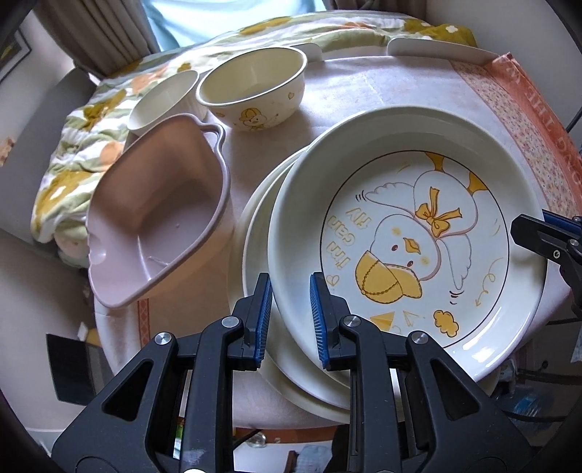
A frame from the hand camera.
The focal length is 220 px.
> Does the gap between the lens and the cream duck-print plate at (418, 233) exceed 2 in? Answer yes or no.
Yes
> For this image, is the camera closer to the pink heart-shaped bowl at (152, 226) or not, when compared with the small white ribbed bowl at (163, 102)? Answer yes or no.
Yes
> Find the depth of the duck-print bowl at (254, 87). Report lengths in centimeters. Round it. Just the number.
22
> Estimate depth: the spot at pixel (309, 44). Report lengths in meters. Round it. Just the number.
0.23
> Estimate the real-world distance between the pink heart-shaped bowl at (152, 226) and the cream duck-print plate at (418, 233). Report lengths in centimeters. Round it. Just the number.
23
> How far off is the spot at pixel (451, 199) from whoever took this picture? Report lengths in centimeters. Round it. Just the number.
12
